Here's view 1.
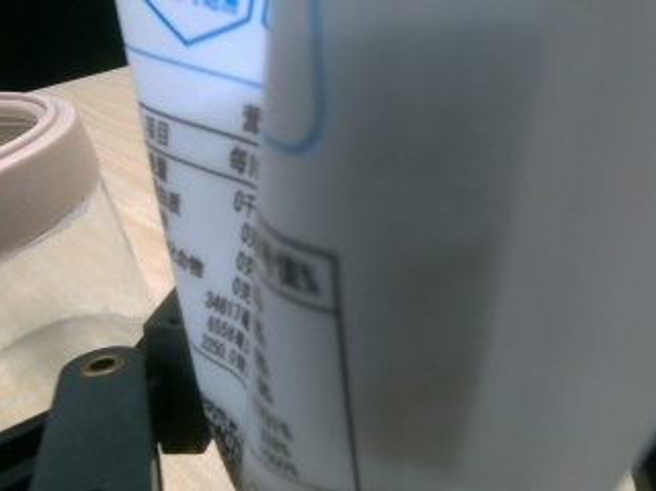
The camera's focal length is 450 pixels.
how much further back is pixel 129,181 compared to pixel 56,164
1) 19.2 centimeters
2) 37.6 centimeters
1
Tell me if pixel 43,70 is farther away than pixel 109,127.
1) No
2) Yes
2
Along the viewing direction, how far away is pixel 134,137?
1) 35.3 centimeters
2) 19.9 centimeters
1
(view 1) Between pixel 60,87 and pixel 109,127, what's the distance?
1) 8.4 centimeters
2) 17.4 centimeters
2
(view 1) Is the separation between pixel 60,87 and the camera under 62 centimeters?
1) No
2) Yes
2
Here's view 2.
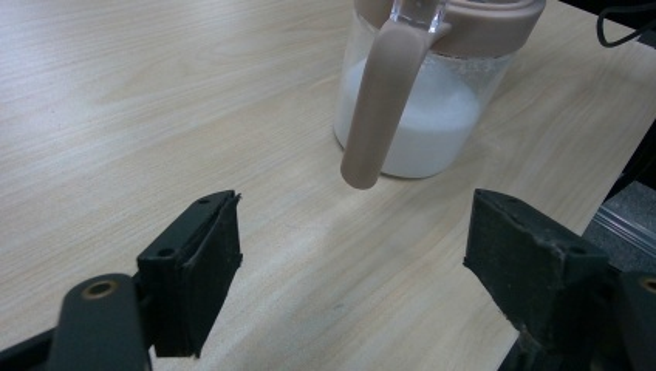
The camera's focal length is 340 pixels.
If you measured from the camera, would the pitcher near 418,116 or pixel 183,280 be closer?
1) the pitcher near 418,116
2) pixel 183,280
2
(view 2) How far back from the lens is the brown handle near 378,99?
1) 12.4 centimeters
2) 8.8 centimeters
1
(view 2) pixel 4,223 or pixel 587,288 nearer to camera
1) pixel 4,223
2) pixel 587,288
2
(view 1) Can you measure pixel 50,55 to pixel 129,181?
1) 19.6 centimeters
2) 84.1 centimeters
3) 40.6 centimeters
3
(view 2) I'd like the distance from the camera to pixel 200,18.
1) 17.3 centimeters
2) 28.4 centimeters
2
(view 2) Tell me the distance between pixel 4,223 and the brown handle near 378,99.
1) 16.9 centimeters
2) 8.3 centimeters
1
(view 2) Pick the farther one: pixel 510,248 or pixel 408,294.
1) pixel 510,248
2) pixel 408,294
2
